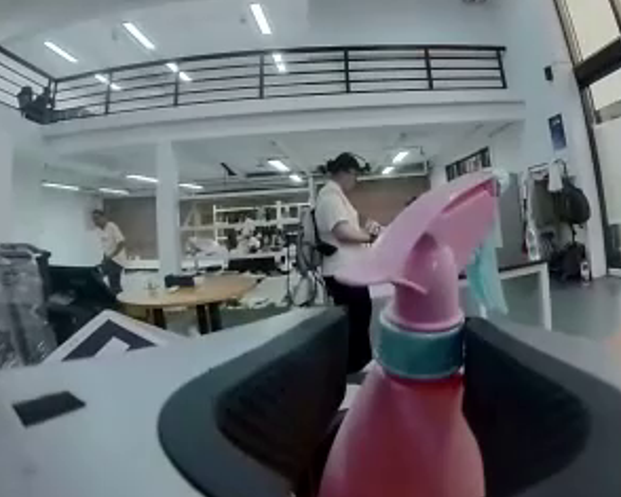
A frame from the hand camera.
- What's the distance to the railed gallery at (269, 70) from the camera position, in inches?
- 159 inches
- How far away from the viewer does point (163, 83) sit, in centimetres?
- 431 centimetres
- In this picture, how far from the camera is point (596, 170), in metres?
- 2.70 metres
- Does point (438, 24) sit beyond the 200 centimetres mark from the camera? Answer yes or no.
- yes
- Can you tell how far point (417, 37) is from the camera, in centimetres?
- 376 centimetres
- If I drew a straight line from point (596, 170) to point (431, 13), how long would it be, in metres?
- 3.39 metres
